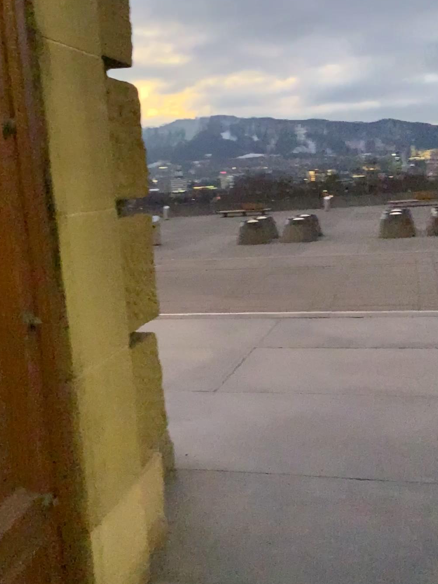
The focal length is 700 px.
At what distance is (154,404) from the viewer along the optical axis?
9.68 feet

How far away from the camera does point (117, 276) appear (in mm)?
2530

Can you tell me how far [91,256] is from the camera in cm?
231

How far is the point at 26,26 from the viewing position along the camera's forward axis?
191 cm

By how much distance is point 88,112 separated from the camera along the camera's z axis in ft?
7.47

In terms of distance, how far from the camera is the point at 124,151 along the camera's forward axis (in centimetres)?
260

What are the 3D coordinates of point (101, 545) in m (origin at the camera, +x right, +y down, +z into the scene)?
(-0.39, 0.85, 2.31)

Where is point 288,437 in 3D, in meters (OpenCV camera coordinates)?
(0.41, 0.86, 4.12)

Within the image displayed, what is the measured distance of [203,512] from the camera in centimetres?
327

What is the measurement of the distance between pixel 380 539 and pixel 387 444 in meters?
1.07

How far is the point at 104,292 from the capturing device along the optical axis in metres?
2.41

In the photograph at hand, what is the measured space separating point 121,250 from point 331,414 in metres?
2.36

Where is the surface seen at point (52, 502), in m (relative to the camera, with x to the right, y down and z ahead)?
(-0.48, 0.61, 1.99)

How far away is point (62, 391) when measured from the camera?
2.06 metres
